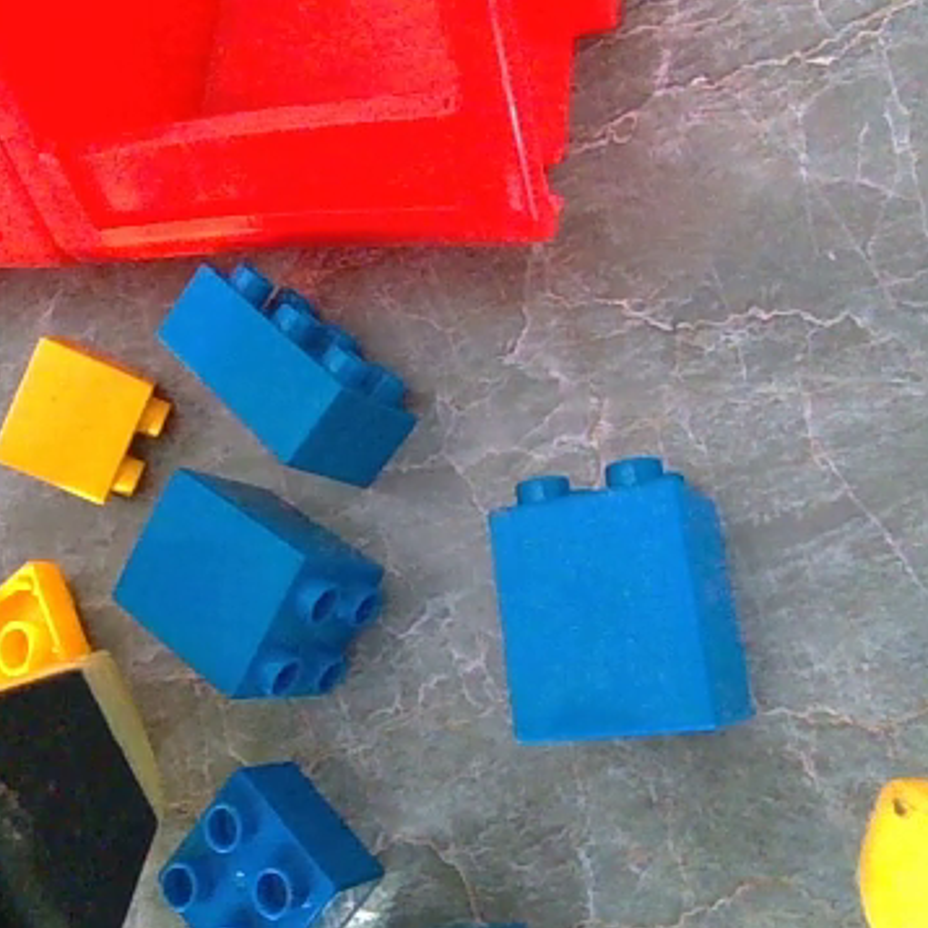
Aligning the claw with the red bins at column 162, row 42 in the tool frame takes 4.7cm left and 5.3cm up.
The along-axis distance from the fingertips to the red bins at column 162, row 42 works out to 19.9cm.
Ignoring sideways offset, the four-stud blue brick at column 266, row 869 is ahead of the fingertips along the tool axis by 6.9cm.
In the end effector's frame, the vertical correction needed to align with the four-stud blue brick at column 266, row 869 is 8.3cm down.
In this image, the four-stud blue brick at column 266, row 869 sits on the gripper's left.
